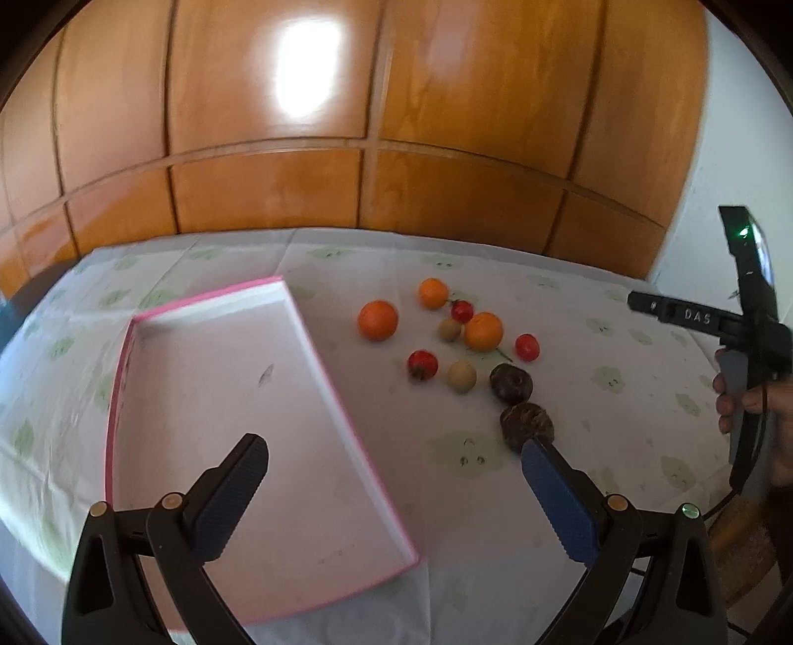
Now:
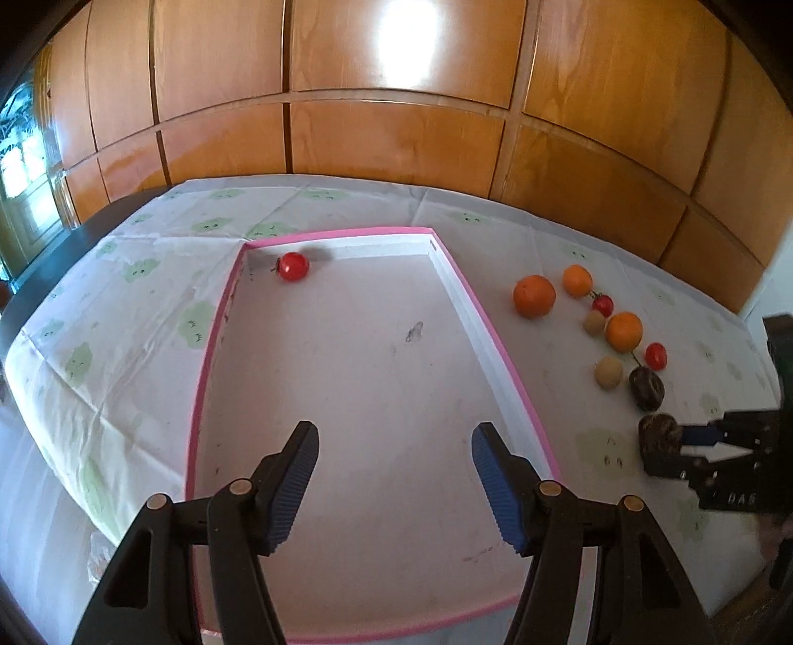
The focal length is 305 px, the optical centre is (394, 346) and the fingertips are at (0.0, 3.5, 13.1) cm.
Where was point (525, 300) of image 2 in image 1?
[367, 326]
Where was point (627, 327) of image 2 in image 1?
[485, 328]
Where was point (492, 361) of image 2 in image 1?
[326, 390]
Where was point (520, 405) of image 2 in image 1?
[347, 427]
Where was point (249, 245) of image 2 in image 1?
[135, 320]
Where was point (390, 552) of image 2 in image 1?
[258, 557]
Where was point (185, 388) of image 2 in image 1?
[101, 449]
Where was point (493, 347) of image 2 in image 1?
[325, 379]
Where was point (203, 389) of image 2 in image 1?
[111, 449]
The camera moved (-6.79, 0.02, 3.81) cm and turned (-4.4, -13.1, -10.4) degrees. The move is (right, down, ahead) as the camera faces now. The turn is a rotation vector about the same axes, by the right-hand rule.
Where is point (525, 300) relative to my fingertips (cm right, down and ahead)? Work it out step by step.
Match in image 1: (367, 326)
Lens distortion: too large to triangulate
Estimated depth ≈ 24.3 cm
Right of the camera ≈ 11.3 cm
Down from the camera ≈ -3.9 cm
Offset = (right, down, depth) − fingertips = (11.3, -3.9, 24.3) − (0.0, 3.5, 13.1) = (11.3, -7.4, 11.2) cm
Between the fingers? no
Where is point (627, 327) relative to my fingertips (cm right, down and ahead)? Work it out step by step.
Match in image 1: (485, 328)
Lens distortion: too large to triangulate
Estimated depth ≈ 22.9 cm
Right of the camera ≈ 22.4 cm
Down from the camera ≈ -1.8 cm
Offset = (right, down, depth) − fingertips = (22.4, -1.8, 22.9) − (0.0, 3.5, 13.1) = (22.4, -5.3, 9.8) cm
Between the fingers? no
